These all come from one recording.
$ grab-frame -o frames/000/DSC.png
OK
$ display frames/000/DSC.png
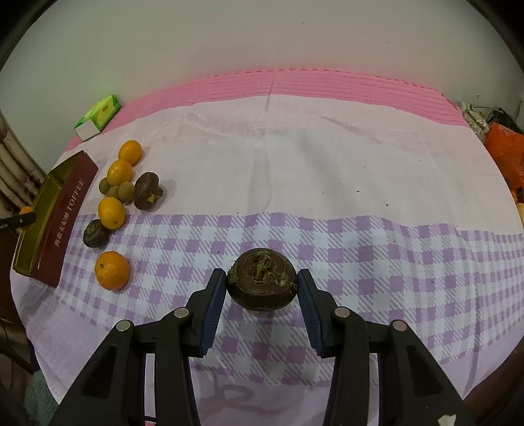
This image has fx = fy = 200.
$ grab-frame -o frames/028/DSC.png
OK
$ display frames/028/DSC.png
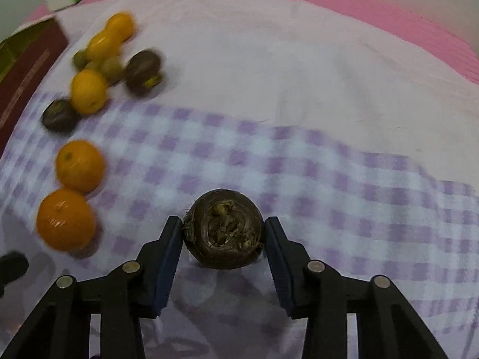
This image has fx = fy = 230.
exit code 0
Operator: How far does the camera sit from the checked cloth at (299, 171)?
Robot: ~5.6 in.
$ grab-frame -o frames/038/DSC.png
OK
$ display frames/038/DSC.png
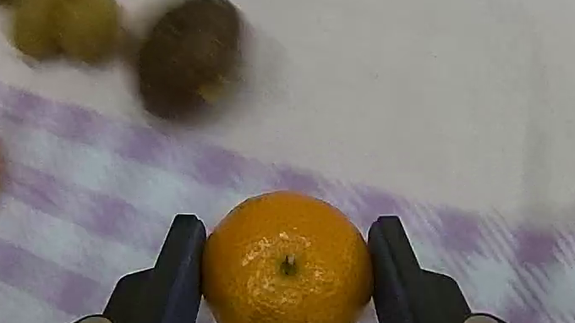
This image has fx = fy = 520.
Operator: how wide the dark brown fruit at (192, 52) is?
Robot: ~1.6 in.
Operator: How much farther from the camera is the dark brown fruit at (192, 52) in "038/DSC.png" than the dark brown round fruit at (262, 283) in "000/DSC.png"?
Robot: 1.8 in.
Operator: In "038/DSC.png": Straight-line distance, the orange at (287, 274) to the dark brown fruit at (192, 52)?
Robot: ~2.9 in.
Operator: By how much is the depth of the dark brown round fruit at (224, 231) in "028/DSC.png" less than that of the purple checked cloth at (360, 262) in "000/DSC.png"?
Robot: 1.7 in.
